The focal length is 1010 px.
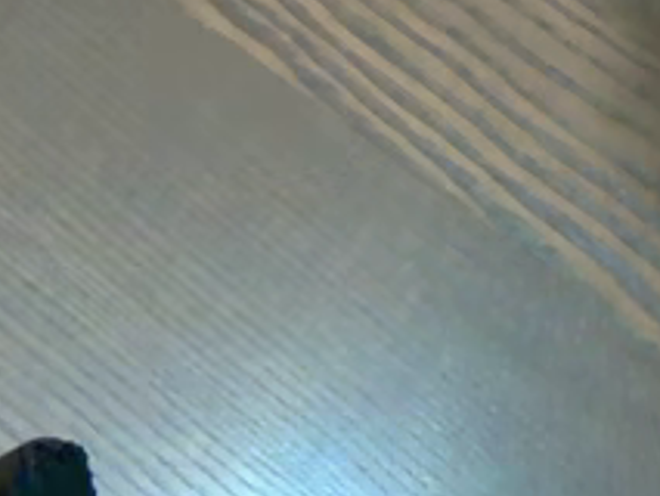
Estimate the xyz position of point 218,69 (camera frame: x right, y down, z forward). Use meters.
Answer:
(-0.036, -0.060, 0.348)

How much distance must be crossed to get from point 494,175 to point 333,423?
94 millimetres

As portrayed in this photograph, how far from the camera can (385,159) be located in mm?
337

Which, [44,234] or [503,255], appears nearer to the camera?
[503,255]

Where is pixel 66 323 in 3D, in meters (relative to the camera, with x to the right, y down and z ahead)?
(-0.081, 0.023, 0.351)

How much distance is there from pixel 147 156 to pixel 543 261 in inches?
5.32

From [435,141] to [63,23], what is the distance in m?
0.131

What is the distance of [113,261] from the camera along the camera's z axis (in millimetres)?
350

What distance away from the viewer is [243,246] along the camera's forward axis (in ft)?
1.126

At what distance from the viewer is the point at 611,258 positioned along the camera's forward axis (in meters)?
0.322

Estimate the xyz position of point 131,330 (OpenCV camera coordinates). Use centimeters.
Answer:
(-6.1, 2.5, 34.8)

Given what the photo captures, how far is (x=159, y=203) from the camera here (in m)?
0.349

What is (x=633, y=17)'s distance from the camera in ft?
1.064

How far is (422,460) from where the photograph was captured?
1.082 feet

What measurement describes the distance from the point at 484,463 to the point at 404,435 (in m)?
0.027

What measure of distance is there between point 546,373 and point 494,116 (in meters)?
0.086

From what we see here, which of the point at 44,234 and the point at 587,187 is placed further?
the point at 44,234

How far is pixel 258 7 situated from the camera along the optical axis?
347mm

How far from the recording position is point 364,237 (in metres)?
0.336

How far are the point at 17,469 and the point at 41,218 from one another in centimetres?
26.9
